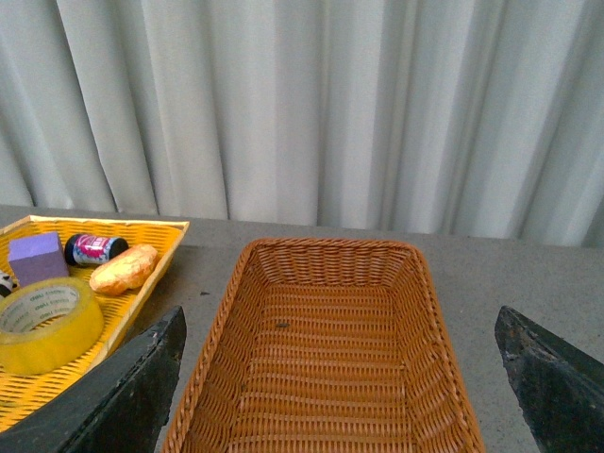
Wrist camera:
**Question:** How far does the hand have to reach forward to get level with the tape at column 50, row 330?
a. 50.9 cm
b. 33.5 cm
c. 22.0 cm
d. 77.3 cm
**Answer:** c.

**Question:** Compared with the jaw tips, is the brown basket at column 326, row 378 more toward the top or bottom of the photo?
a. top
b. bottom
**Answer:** b.

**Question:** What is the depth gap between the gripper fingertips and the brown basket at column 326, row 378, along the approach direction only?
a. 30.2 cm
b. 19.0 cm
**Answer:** b.

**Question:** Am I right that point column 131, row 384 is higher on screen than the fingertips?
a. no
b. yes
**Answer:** a.

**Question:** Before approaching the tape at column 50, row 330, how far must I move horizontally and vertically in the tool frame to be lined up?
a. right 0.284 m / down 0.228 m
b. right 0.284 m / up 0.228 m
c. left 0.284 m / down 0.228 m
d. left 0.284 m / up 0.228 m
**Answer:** c.

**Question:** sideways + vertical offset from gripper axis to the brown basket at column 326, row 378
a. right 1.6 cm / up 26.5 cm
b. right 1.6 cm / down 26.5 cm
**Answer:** b.

